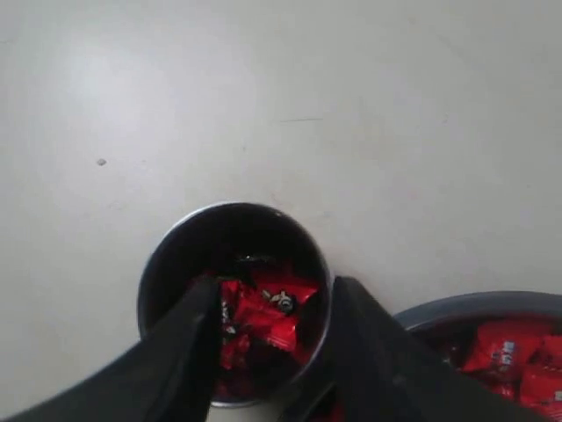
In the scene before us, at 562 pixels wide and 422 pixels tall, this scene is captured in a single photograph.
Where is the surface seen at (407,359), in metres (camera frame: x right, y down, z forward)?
(0.023, 0.029, 0.077)

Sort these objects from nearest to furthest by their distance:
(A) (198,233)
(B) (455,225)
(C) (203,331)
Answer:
(C) (203,331), (A) (198,233), (B) (455,225)

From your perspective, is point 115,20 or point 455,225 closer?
point 455,225

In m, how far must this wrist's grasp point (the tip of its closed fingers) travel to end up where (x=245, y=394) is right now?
0.039

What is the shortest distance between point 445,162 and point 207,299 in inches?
6.58

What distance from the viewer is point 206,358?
0.314ft

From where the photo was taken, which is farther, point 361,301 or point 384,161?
point 384,161

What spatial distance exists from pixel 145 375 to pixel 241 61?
0.209m

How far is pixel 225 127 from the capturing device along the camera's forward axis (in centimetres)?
24.1

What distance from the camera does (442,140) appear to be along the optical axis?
22.9 cm

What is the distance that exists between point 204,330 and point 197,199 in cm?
14.5

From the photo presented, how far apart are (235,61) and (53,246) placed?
14.2 cm

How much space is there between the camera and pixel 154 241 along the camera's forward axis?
0.228 meters

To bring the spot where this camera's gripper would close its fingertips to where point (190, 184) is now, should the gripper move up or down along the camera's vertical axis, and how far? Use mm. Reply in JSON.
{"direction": "up", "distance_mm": 36}

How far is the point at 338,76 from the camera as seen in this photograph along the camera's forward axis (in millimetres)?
243

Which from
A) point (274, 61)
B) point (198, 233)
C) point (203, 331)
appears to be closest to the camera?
point (203, 331)

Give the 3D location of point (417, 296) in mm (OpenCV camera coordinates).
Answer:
(67, 50, 210)

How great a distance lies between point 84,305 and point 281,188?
4.59 inches

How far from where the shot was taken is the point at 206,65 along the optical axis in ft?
0.827

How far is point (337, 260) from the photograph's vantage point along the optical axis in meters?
0.218

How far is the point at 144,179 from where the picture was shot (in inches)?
9.33

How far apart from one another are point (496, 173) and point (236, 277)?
14.2cm

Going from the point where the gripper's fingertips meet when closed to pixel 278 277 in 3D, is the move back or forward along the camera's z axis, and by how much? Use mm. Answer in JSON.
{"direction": "forward", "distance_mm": 61}

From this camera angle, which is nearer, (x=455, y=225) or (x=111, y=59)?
(x=455, y=225)

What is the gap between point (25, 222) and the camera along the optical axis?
0.236m

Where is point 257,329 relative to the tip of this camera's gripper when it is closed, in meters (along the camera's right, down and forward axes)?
(-0.008, 0.021, 0.047)

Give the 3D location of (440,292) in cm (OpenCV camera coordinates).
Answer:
(7.7, 4.8, 21.0)
